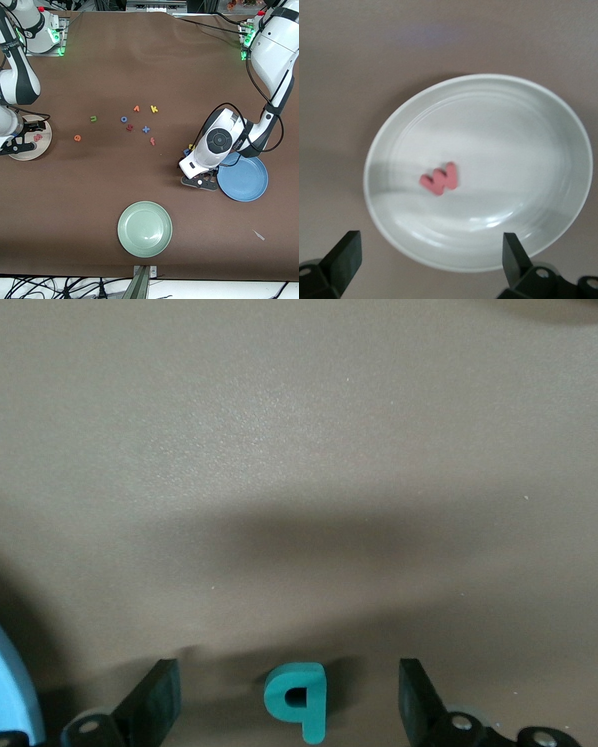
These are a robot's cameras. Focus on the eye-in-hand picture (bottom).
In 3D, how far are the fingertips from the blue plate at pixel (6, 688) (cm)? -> 10.0 centimeters
